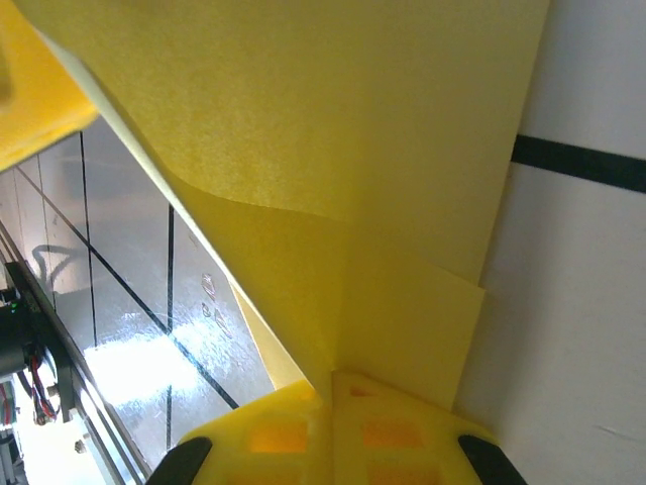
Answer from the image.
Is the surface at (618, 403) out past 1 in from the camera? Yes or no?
yes
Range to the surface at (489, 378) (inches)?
2.7 in
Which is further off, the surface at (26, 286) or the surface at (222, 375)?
the surface at (26, 286)
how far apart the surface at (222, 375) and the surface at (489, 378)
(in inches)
3.8 in
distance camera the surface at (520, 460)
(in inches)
2.6 in
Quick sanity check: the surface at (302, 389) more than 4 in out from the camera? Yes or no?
no
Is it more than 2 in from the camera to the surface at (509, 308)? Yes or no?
yes
